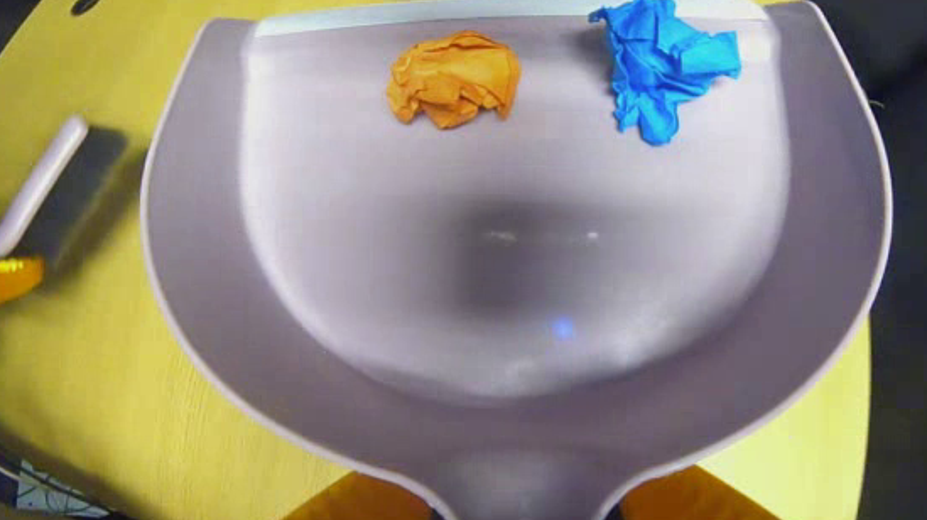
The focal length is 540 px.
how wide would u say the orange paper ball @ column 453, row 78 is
4.5 cm.
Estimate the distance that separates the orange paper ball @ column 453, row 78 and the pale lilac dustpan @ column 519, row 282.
7.4 cm.
